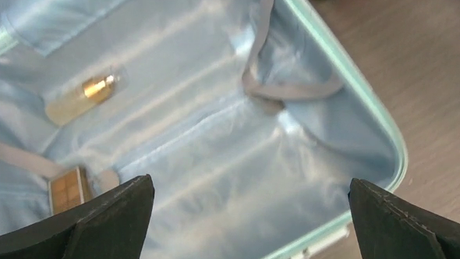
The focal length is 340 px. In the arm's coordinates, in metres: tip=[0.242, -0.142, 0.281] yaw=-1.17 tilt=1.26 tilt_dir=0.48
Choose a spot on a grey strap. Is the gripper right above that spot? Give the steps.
Grey strap: pixel (282, 92)
Spot straight below the gripper: (303, 238)
Offset right in the image ≈ -0.014 m
Offset up in the image ≈ 0.165 m
Image right, in the arm's axes = (cos(yaw), sin(yaw)) = (cos(-1.17), sin(-1.17)) = (0.390, -0.921)
Image up, in the arm's axes = (-sin(yaw), cos(yaw)) = (0.921, 0.390)
Move = offset right × image right + offset up × image up = -0.014 × (0.390, -0.921) + 0.165 × (0.921, 0.390) = (0.147, 0.077) m
Target = tip + move = (0.242, -0.142) + (0.147, 0.077) = (0.389, -0.065) m
Length of the move = √(0.147² + 0.077²) = 0.166 m
Lined up (within 0.02 m)? 0.166 ≥ 0.02, so no
